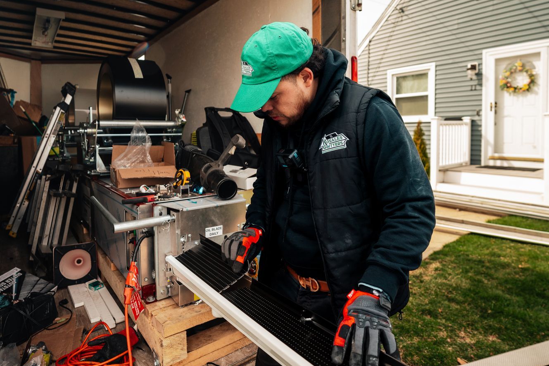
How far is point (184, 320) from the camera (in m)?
2.068
